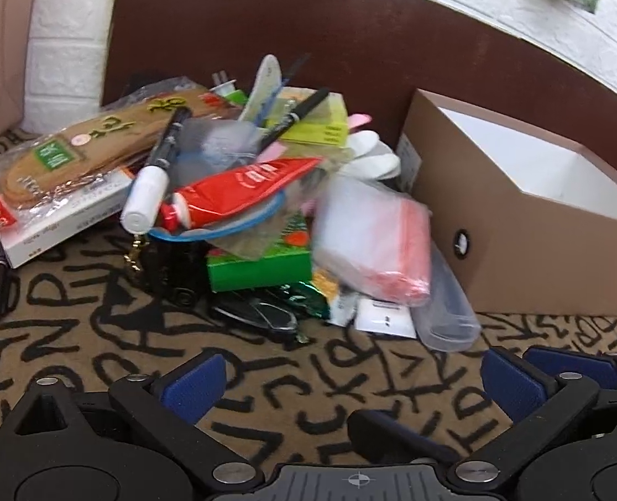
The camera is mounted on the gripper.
more distant: pixel (97,235) or pixel (586,60)	pixel (586,60)
front-most of pixel (543,66), pixel (429,433)	pixel (429,433)
how much farther pixel (44,37) is than pixel (74,177)	13.3 cm
pixel (277,363) depth estimate	23.6 cm
range pixel (277,363) to pixel (429,433)	9.8 cm
pixel (586,60) → pixel (74,177) length	69.3 cm
